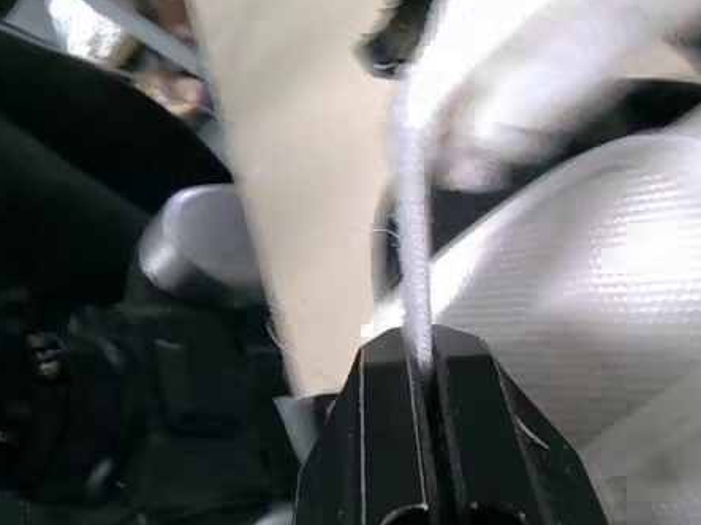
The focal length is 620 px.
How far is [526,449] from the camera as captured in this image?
0.064 meters

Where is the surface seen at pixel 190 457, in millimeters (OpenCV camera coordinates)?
(-80, 99, 308)

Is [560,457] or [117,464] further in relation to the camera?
[117,464]

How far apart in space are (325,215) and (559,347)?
11.9cm

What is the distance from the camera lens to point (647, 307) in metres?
0.099

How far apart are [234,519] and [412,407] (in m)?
0.274

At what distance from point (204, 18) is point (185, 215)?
149 mm

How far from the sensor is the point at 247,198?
0.236m

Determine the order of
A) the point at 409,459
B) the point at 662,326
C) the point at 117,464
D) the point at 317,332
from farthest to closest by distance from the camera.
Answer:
the point at 117,464 → the point at 317,332 → the point at 662,326 → the point at 409,459

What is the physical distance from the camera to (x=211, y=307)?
40.8cm

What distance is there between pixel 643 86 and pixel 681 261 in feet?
0.124

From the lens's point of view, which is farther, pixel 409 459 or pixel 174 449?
pixel 174 449

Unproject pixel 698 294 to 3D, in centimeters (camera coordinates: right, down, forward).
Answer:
(5.6, 0.5, 9.6)

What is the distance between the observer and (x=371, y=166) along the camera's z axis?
0.199 meters

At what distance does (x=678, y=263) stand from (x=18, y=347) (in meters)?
0.272

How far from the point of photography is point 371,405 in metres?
0.071

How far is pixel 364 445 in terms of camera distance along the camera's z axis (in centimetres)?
6.6

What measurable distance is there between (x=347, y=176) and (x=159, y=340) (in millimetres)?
185

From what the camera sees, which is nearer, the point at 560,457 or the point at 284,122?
the point at 560,457

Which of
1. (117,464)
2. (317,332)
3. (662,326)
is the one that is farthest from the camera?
(117,464)

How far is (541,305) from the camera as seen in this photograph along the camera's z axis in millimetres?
103

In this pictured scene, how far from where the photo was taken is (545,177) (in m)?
0.114

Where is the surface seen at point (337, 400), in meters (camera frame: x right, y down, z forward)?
(-0.001, 0.017, 0.074)
